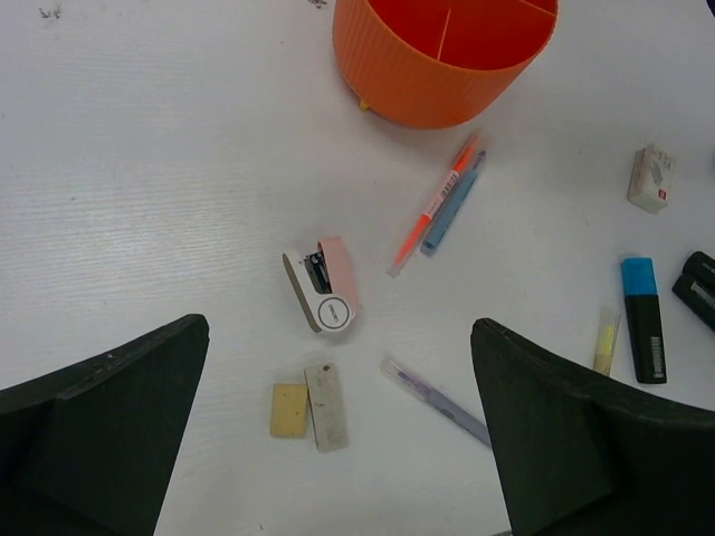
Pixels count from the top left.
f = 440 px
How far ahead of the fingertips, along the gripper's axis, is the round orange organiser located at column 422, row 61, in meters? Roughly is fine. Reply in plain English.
For the fingertips to be even with the round orange organiser located at column 422, row 61, the arm must advance 0.19 m.
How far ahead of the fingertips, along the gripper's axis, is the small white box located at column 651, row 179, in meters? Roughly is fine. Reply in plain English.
For the fingertips to be even with the small white box located at column 651, row 179, the arm must advance 0.23 m.
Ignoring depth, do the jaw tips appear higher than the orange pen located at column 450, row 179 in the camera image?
No.
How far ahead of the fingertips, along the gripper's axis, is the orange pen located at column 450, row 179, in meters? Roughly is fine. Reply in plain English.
For the fingertips to be even with the orange pen located at column 450, row 179, the arm must advance 0.20 m.
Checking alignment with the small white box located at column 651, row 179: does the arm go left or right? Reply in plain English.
The side of the gripper that the small white box located at column 651, row 179 is on is the right.
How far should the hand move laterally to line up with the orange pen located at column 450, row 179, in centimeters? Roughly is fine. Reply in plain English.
The horizontal offset in the image from the tool tip to the orange pen located at column 450, row 179 is 8 cm right.
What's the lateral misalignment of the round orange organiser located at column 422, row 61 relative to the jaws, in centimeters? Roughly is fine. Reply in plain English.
For the fingers to line up with the round orange organiser located at column 422, row 61, the hand should shift 5 cm right.
